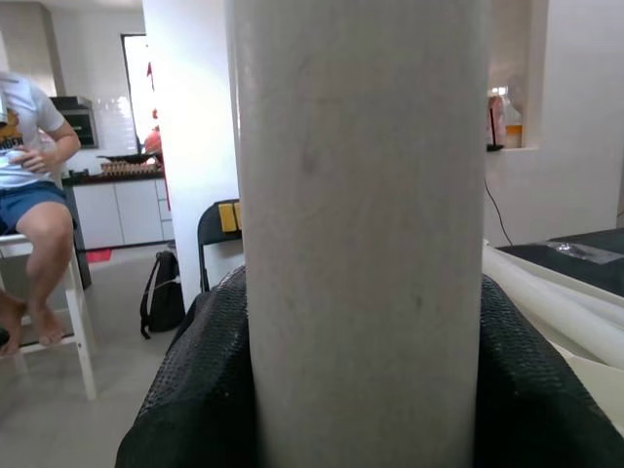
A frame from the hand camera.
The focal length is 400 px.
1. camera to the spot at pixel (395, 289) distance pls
~5.3 cm
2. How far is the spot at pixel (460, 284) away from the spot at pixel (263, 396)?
~3.3 cm
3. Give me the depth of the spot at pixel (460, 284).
~5.6 cm
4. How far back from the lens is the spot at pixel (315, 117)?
~5.3 cm
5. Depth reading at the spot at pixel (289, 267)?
~5.5 cm
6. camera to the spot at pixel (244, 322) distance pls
~6.4 cm
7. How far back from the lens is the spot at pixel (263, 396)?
~5.9 cm
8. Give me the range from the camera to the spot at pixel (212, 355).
~5.9 cm
